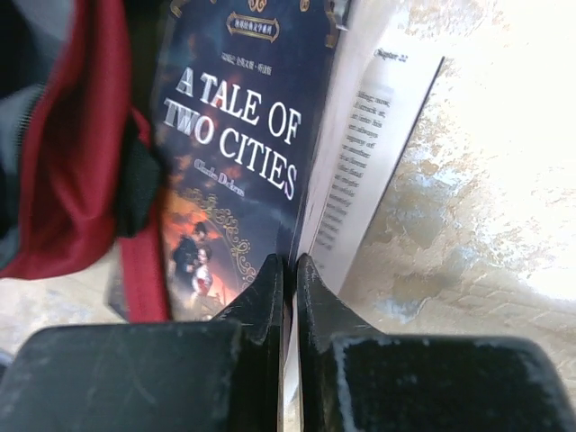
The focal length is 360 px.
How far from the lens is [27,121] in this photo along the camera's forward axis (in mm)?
163

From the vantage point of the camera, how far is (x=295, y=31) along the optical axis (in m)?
0.14

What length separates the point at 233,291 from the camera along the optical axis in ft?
0.57

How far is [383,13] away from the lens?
0.17 meters

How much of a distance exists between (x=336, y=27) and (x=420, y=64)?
5.4 cm

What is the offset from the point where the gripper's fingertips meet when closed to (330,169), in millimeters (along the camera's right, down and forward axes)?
(17, -41, 11)

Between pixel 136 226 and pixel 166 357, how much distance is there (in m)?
0.18

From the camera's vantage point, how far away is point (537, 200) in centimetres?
15.5

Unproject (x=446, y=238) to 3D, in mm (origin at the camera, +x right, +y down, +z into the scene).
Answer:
(74, 8, 173)

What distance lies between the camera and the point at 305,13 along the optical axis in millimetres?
138

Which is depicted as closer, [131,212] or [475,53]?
[475,53]

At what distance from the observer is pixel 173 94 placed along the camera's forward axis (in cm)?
17.9

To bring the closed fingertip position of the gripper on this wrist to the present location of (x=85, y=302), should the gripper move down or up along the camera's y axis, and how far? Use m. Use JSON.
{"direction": "down", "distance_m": 0.049}

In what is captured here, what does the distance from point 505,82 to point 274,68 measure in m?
0.10

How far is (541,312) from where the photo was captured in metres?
0.16

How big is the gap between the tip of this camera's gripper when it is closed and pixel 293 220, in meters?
0.02

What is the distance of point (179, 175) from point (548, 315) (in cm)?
18.9

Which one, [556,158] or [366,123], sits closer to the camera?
[556,158]

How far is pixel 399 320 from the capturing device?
0.616ft

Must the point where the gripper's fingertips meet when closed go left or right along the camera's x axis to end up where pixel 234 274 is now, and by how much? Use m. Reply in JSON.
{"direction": "left", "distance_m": 0.028}

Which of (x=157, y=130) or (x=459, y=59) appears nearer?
(x=459, y=59)

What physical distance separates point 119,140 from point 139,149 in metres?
0.01

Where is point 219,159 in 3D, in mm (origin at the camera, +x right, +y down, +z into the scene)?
(-36, -29, 168)

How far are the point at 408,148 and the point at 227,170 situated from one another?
0.09 metres

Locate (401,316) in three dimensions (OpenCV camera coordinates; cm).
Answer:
(5.6, 5.0, 18.7)

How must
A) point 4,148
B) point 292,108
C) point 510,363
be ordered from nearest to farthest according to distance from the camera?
1. point 510,363
2. point 292,108
3. point 4,148

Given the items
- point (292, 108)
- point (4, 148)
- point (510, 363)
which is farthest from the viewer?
point (4, 148)
